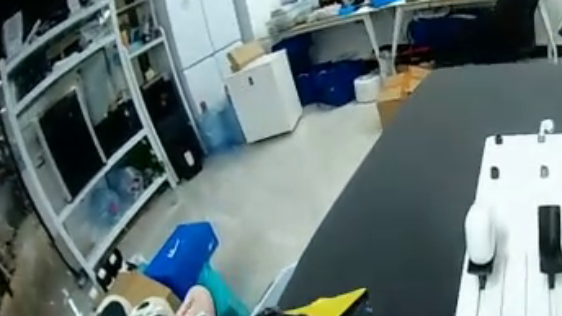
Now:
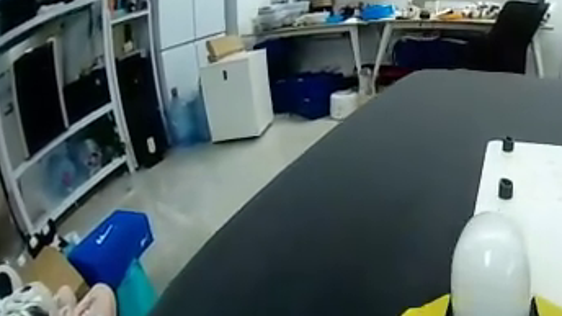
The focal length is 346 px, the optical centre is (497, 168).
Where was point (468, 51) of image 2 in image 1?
[477, 25]
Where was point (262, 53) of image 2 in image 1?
[282, 54]
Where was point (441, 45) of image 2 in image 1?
[452, 21]
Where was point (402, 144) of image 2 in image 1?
[430, 145]
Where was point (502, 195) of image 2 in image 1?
[493, 177]
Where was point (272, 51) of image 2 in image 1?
[291, 50]
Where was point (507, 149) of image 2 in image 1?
[498, 142]
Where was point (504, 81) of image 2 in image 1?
[501, 73]
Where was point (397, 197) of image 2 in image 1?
[431, 183]
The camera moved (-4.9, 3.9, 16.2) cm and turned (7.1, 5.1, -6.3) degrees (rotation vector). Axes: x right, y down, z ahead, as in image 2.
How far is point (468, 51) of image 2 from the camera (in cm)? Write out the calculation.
Match in image 1: (477, 25)
Lens distortion: too large to triangulate
Depth by eye ≈ 213.9 cm
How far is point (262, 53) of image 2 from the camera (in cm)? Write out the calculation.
Match in image 1: (282, 54)
Lens distortion: too large to triangulate
Depth by eye ≈ 205.1 cm
